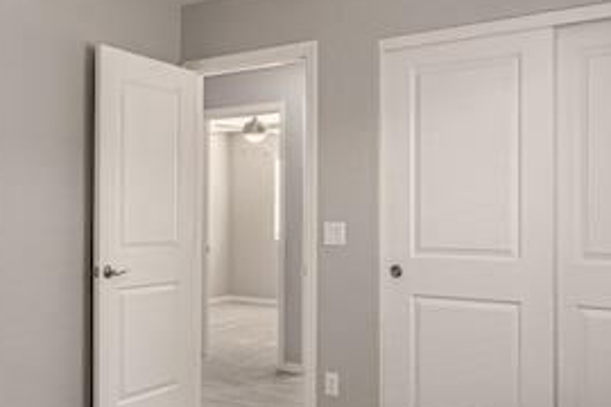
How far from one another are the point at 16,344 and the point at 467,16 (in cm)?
256

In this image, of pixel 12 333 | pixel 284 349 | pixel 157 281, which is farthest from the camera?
pixel 284 349

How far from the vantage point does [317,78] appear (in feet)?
12.1

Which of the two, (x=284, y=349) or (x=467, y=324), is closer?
(x=467, y=324)

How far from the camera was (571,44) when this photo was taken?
3.17 metres

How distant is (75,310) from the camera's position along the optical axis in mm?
3374

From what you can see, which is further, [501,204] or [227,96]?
[227,96]

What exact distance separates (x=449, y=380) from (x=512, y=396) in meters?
0.28

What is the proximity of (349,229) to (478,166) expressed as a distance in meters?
0.69

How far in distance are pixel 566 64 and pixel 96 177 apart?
221 centimetres

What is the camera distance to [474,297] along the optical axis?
131 inches

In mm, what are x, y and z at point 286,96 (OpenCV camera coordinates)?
(-173, -833, 5474)

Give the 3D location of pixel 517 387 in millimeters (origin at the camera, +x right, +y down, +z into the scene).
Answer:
(926, 827, 3245)

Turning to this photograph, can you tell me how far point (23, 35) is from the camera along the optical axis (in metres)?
3.12

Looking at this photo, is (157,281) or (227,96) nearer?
(157,281)

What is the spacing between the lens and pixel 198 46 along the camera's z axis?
161 inches

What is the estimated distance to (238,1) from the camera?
12.9 feet

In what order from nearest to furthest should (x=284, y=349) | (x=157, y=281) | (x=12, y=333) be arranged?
(x=12, y=333) < (x=157, y=281) < (x=284, y=349)

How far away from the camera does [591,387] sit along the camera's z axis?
311 centimetres

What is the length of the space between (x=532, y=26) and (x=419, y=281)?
1.26m

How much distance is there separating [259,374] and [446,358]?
2.25 meters

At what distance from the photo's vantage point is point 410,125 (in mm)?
3473

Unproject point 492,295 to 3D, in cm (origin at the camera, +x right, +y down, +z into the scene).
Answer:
(83, 42, 330)
